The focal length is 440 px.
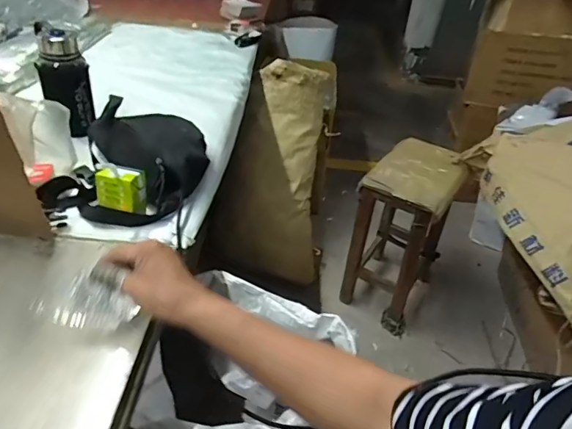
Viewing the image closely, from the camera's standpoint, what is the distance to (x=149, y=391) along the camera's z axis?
619 millimetres

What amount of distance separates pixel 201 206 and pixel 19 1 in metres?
1.31

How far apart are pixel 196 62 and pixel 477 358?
1.27 metres

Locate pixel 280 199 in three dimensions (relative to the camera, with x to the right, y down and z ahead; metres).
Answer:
(-0.017, -0.050, 1.486)

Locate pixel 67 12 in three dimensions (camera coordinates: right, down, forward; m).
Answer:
(-0.736, -0.680, 1.498)

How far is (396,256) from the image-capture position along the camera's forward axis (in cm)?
179.7

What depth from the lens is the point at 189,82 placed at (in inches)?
45.04

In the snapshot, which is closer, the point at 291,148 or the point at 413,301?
the point at 291,148

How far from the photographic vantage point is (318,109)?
1.51 m

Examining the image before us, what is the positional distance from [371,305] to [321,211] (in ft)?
2.11

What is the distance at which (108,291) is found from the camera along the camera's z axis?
469 millimetres

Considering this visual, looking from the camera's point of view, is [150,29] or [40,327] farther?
[150,29]

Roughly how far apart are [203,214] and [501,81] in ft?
5.87

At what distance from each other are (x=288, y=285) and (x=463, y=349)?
626 millimetres

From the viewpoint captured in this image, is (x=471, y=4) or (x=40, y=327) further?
(x=471, y=4)

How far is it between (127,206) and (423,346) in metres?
1.16

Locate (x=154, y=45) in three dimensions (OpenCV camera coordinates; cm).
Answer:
(-41.5, -53.5, 140.4)

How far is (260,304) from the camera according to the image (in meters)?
0.66

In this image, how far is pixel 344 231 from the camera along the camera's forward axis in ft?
6.72

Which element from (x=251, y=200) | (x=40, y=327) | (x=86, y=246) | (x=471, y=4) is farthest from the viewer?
(x=471, y=4)

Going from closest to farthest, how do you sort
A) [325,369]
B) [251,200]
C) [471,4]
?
[325,369] → [251,200] → [471,4]

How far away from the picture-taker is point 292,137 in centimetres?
149.2

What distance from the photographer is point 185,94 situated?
1071 millimetres
